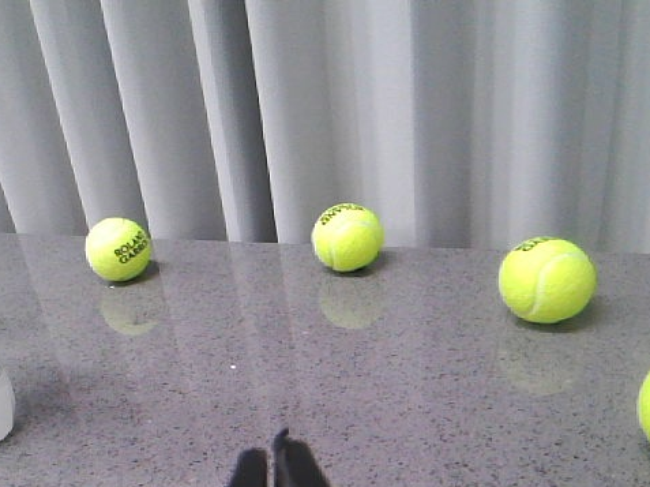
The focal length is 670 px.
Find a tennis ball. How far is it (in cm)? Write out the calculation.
Location: (547, 280)
Endpoints: (547, 238), (547, 322)
Size in the image = 322 - 238 = 84 px
True size ≈ 6.3 cm
Depth = focal length * true size / size in the image = 670 * 6.3 / 84 = 50.2 cm
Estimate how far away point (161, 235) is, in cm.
85.5
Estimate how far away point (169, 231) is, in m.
0.854
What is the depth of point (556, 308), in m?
0.498
